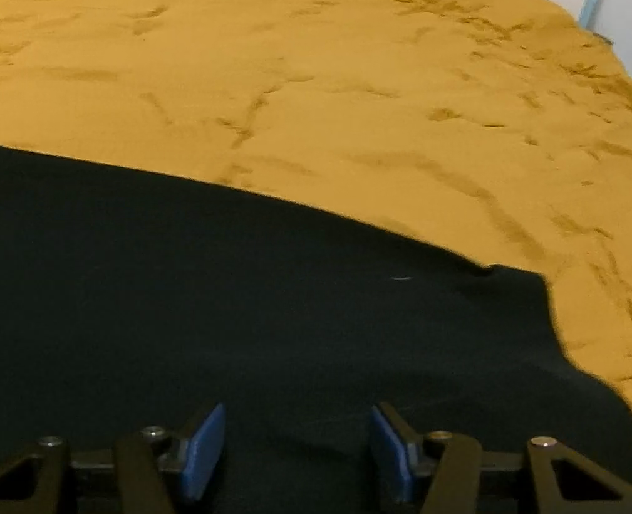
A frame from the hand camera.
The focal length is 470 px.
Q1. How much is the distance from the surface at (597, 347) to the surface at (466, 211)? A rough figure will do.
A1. Around 15 centimeters, point to point.

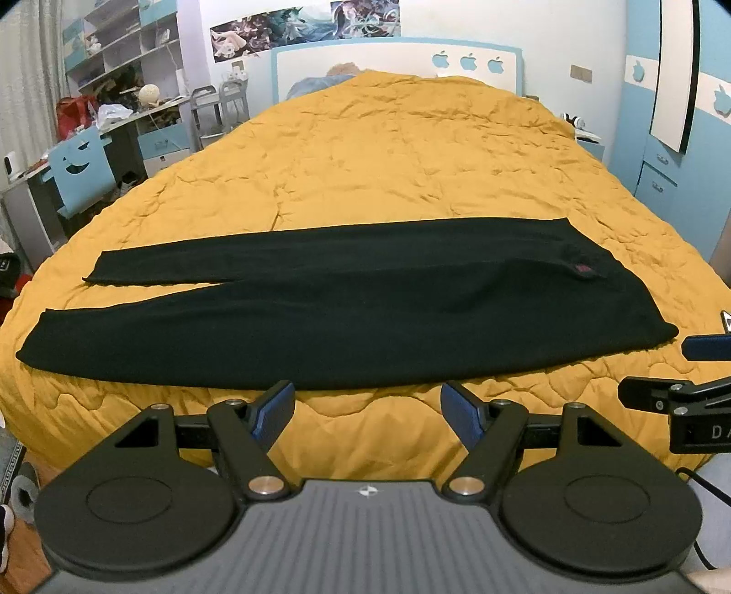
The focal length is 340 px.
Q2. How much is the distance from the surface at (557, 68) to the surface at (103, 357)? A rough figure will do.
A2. Around 253 centimeters, point to point.

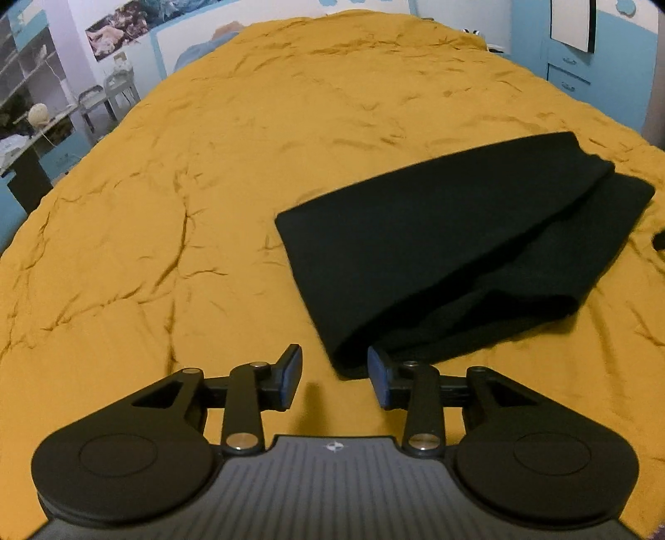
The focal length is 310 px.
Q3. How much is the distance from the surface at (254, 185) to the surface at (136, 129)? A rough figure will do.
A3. Around 60 centimeters, point to point.

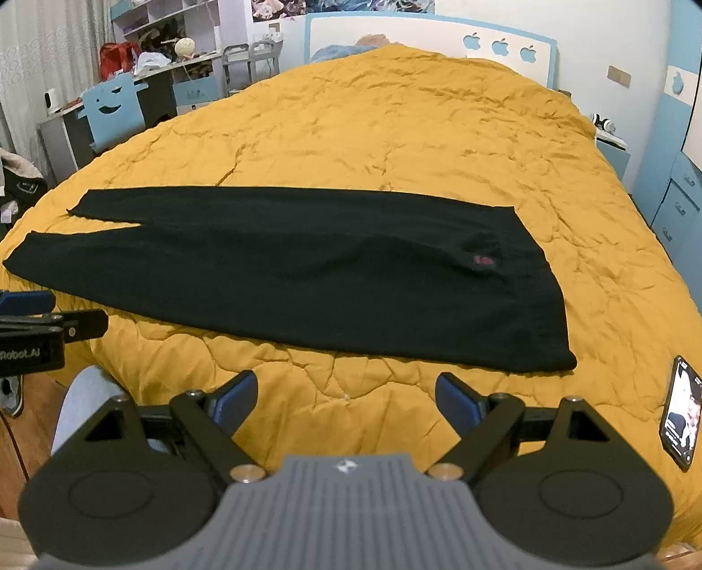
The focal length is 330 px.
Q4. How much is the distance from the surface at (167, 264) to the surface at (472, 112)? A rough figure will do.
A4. Around 111 centimeters, point to point.

